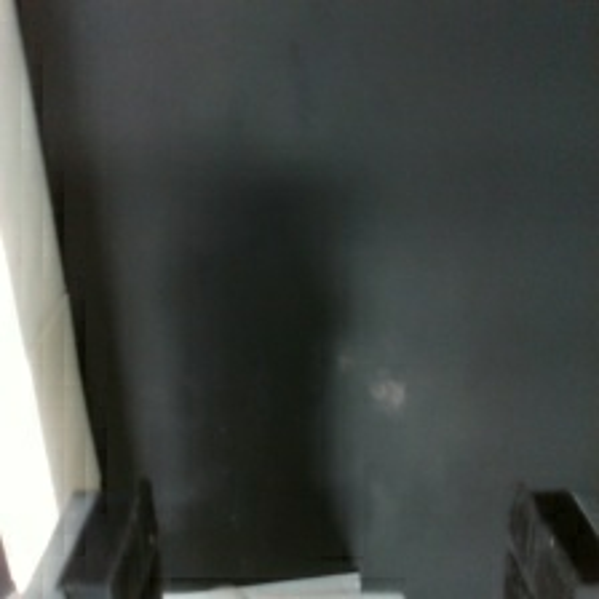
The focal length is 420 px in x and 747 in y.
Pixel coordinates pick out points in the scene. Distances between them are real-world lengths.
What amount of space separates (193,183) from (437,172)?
0.295 ft

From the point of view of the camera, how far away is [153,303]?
0.537 ft

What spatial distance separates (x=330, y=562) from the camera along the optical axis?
0.203m

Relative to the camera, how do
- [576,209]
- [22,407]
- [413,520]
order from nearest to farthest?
[22,407]
[576,209]
[413,520]

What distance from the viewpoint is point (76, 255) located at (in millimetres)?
157

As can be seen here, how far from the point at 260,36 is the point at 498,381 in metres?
0.128

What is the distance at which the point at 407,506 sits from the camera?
0.647 ft

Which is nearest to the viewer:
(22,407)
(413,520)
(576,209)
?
(22,407)

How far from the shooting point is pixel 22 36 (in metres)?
0.137

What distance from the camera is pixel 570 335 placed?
7.09 inches

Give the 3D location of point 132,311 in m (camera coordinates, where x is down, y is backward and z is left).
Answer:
(0.004, -0.164, 0.066)

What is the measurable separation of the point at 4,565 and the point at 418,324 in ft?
0.612

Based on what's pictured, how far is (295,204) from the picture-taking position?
15.8 centimetres

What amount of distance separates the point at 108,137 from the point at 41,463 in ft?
0.220

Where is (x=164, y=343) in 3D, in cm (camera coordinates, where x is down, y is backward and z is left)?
(1.1, -16.8, 5.5)

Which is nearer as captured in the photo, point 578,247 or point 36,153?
point 36,153

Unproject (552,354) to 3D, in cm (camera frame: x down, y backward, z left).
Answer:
(1.4, -18.2, -10.6)

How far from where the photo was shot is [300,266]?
164 mm

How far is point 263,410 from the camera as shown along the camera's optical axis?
7.05 inches

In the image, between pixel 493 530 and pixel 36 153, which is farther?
pixel 493 530

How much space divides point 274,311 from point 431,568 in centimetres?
11.1

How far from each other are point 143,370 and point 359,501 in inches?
3.95
